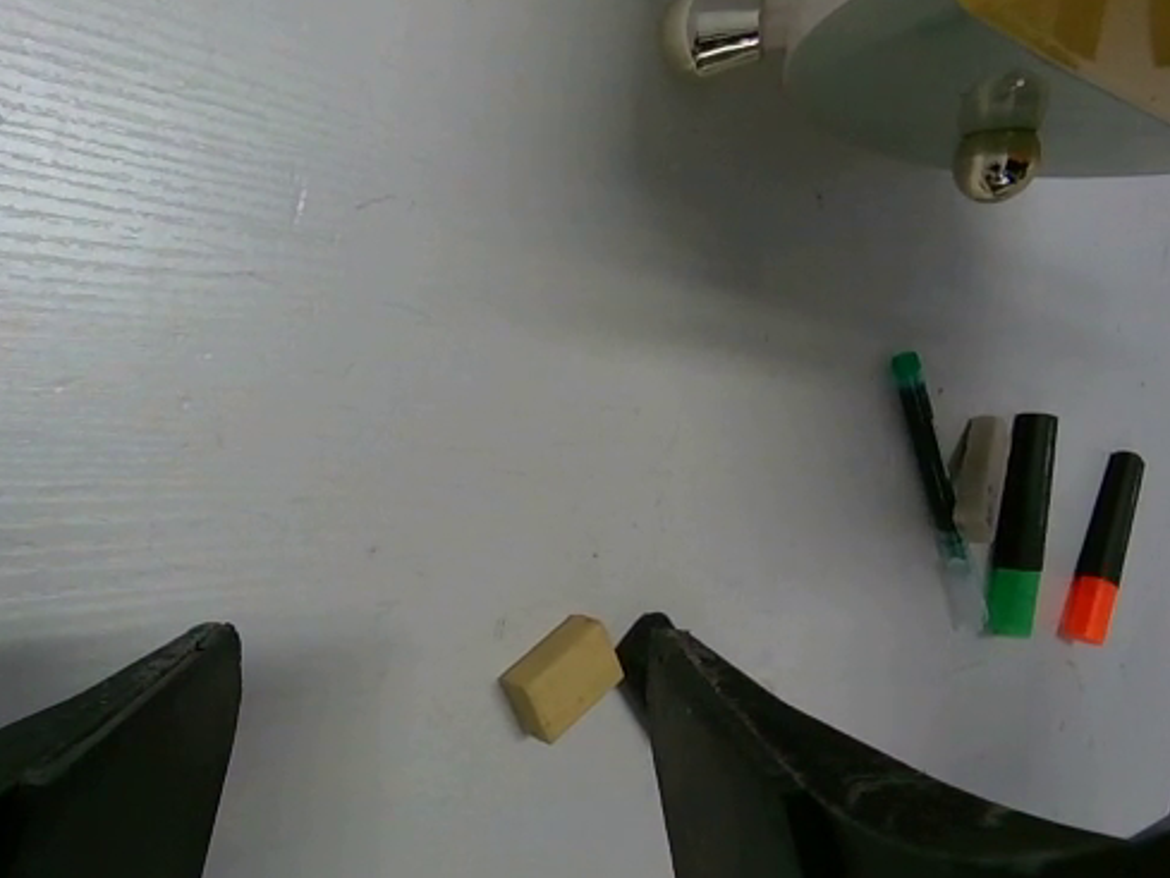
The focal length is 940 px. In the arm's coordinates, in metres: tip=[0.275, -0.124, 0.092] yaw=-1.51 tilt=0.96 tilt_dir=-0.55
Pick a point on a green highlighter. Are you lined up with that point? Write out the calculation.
Green highlighter: at (1030, 462)
Where the gripper would land, going straight down: (225, 574)
Offset right in the image ≈ 0.383 m
Offset up in the image ≈ 0.009 m
Image right, in the arm's axes = (cos(yaw), sin(yaw)) = (cos(-1.51), sin(-1.51)) = (0.061, -0.998)
Image up, in the arm's axes = (-sin(yaw), cos(yaw)) = (0.998, 0.061)
Move = offset right × image right + offset up × image up = 0.383 × (0.061, -0.998) + 0.009 × (0.998, 0.061) = (0.032, -0.382) m
Goal = tip + move = (0.275, -0.124) + (0.032, -0.382) = (0.307, -0.506) m
Length of the move = √(0.032² + (-0.382)²) = 0.383 m
Lined up (within 0.02 m)? 0.383 ≥ 0.02, so no
